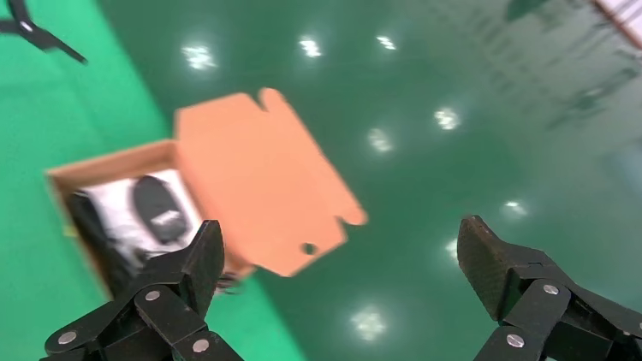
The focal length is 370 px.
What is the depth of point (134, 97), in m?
0.65
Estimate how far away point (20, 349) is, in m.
0.41
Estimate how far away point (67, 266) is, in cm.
47.4
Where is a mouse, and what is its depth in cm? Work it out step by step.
Pixel: (156, 207)
Opposite edges: (138, 178), (177, 240)
Size in the image = sqrt((177 - 138)**2 + (240 - 178)**2) = 73 px
True size ~ 11.4 cm
Depth = focal length * true size / size in the image = 370 * 11.4 / 73 = 57.8 cm
